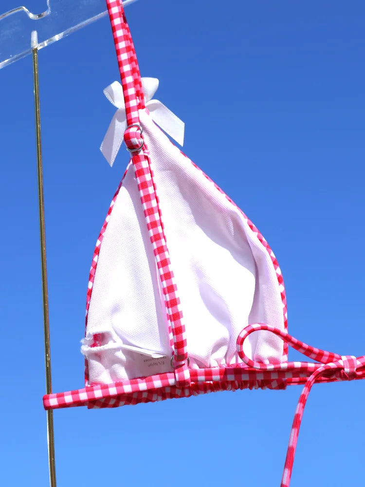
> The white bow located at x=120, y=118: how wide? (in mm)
about 48 millimeters
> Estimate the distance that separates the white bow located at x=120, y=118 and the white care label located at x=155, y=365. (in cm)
about 19.6 centimeters
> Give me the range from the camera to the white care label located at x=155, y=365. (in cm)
about 82.0 centimeters
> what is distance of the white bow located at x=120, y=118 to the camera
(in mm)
about 864 millimeters
